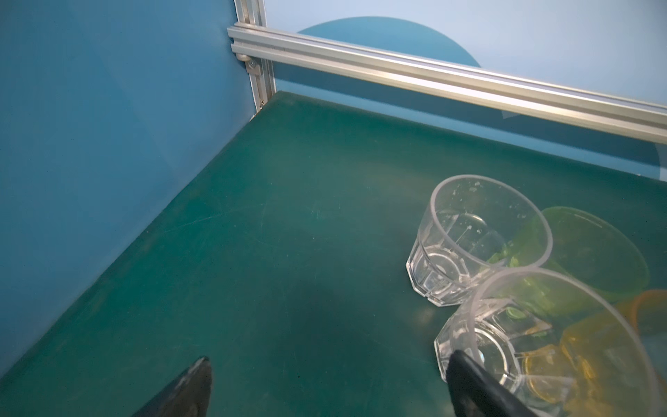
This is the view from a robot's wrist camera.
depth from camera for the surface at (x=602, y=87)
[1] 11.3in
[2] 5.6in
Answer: [1]
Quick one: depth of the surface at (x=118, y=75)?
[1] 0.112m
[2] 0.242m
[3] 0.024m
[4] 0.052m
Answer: [2]
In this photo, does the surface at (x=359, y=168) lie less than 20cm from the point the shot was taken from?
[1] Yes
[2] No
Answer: [2]
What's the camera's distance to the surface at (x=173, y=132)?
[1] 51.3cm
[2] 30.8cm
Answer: [2]
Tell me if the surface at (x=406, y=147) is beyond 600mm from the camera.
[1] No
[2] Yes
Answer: [1]
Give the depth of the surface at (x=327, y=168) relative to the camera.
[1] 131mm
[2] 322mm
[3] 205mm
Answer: [2]
